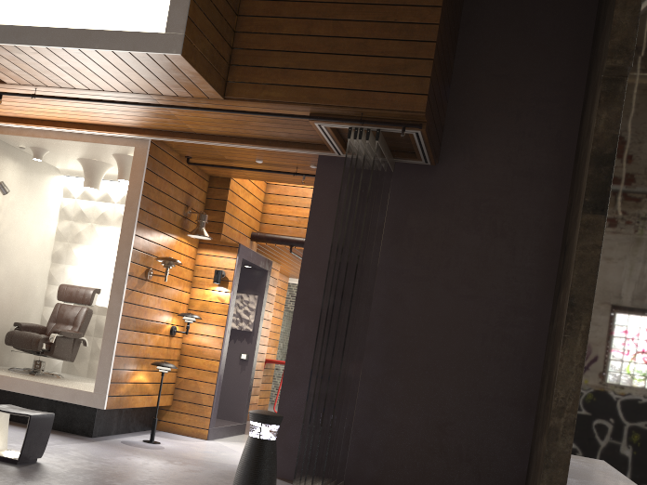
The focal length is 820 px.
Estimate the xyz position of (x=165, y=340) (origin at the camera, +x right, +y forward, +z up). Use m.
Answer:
(-1.76, 9.05, -1.09)

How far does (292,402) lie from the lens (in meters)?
7.54

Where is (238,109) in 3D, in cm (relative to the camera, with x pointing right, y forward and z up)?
(-70, 685, 109)

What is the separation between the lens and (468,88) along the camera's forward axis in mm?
7697

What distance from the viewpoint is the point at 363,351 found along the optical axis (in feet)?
23.8

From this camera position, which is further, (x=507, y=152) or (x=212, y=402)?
(x=212, y=402)

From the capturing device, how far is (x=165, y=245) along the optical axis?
8777 mm

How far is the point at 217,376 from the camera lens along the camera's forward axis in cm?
937

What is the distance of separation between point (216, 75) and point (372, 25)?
1246 mm

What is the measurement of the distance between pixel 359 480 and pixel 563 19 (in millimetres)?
4470

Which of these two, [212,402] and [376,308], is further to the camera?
[212,402]

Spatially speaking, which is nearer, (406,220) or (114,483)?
(114,483)

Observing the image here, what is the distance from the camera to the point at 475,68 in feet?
25.3

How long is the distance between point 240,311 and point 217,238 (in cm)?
146

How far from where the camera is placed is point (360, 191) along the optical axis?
6541 millimetres

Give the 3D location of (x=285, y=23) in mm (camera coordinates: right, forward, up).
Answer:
(-301, 6633, 1703)

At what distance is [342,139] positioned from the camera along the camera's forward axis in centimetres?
727

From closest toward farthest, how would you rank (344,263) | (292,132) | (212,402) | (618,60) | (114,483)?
(618,60)
(114,483)
(344,263)
(292,132)
(212,402)

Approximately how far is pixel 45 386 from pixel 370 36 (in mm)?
4543

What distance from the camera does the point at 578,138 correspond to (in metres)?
7.23

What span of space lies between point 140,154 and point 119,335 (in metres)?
1.80

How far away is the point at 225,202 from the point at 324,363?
3817mm

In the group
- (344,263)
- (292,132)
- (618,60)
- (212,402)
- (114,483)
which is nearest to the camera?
(618,60)
